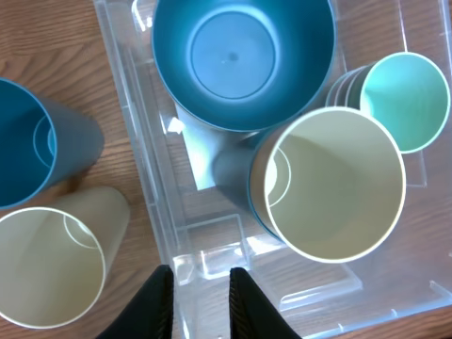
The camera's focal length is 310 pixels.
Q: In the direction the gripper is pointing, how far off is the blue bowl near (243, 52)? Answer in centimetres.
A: Approx. 29.0 centimetres.
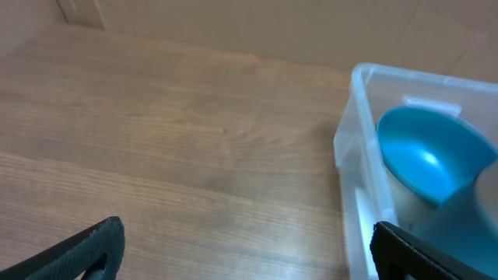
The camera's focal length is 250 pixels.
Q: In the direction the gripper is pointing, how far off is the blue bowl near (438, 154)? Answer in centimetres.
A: Approx. 27.0 centimetres.
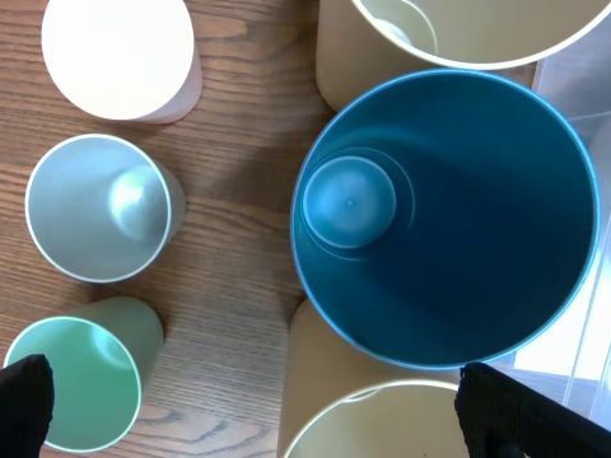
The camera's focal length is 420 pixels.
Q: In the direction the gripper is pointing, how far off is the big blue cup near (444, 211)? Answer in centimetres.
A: Approx. 12.6 centimetres.
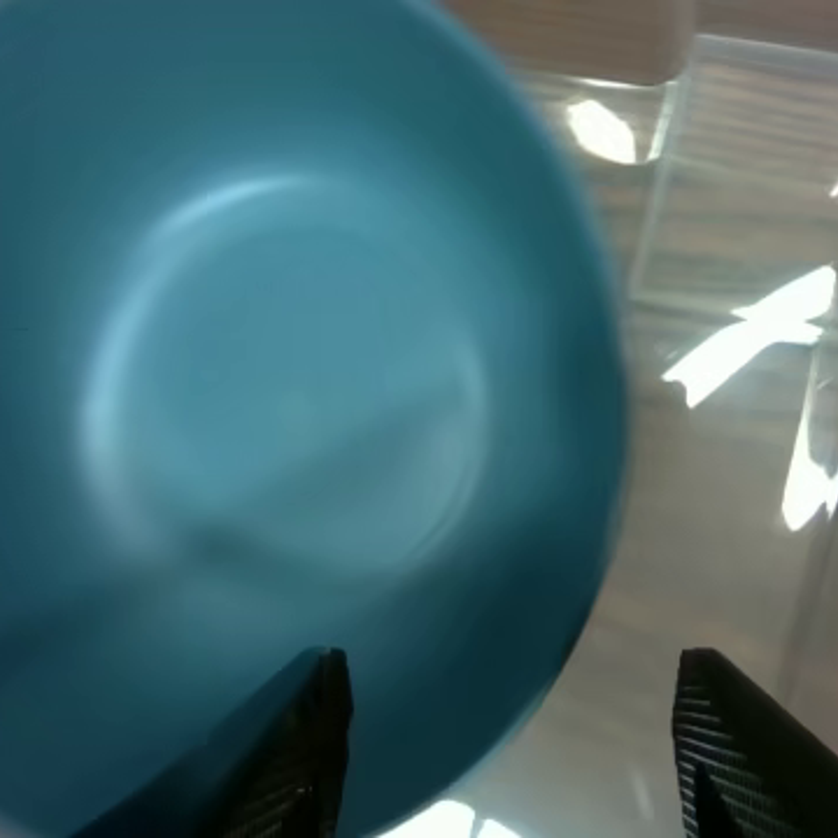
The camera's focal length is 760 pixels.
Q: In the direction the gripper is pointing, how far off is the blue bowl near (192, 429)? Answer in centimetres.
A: Approx. 10.6 centimetres.
